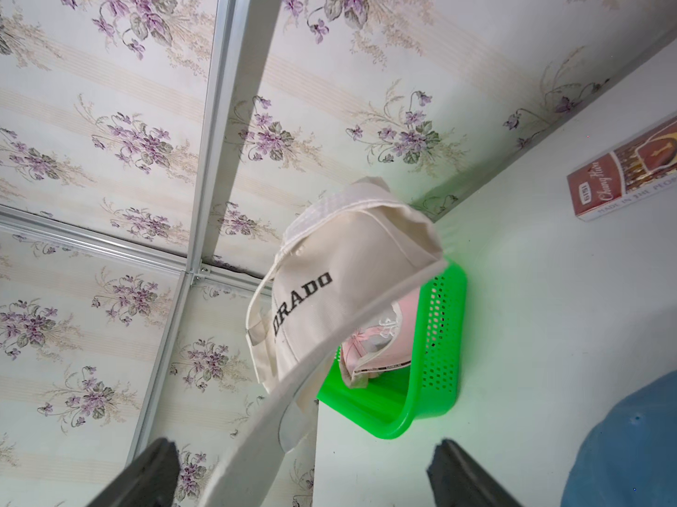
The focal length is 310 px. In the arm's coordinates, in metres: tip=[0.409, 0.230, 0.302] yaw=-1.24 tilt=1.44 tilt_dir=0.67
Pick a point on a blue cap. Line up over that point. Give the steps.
Blue cap: pixel (652, 493)
Going straight down, the gripper lands at: (669, 505)
Error right in the image ≈ -0.005 m
Error up in the image ≈ 0.006 m
Image right, in the arm's axes = (cos(yaw), sin(yaw)) = (cos(-1.24), sin(-1.24)) = (0.325, -0.946)
Image up, in the arm's axes = (-sin(yaw), cos(yaw)) = (0.946, 0.325)
Move = error right × image right + error up × image up = -0.005 × (0.325, -0.946) + 0.006 × (0.946, 0.325) = (0.004, 0.007) m
Goal = tip + move = (0.409, 0.230) + (0.004, 0.007) = (0.413, 0.237) m
Distance to move = √(0.004² + 0.007²) = 0.008 m
Lined up before the move (within 0.02 m)? 0.008 < 0.02, so yes
